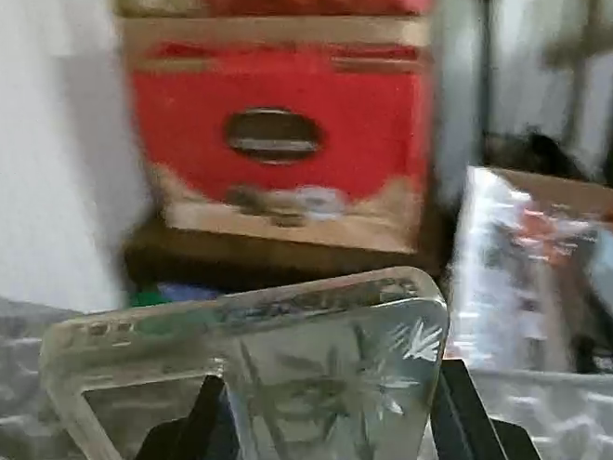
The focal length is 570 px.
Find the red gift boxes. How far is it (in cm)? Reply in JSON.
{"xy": [284, 129], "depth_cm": 62.0}
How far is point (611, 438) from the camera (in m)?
0.302
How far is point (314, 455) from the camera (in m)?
0.124
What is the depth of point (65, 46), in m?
0.619
